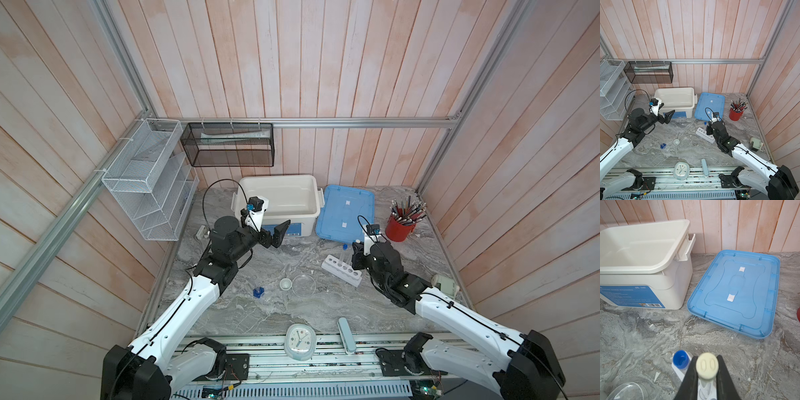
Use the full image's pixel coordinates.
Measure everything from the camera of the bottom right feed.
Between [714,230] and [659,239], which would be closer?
[659,239]

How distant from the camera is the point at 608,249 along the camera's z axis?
0.42 m

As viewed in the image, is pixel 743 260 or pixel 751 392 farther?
pixel 743 260

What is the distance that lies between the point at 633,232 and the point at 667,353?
0.40 meters

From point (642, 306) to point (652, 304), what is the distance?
1.91 inches

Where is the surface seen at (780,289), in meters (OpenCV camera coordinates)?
(0.259, -0.033, 0.343)

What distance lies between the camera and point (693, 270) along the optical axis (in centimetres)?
47.2

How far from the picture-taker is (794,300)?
313 millimetres

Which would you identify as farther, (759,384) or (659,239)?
(659,239)

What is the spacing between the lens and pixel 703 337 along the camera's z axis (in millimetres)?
297

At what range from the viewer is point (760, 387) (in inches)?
8.58

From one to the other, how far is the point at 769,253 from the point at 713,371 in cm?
53.2

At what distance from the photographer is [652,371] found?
0.898ft

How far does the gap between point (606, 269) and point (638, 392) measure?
25.5 centimetres

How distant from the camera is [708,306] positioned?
13.56 inches

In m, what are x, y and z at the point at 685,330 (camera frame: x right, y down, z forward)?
(-0.041, 0.079, 0.319)

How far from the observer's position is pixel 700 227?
46.5 centimetres
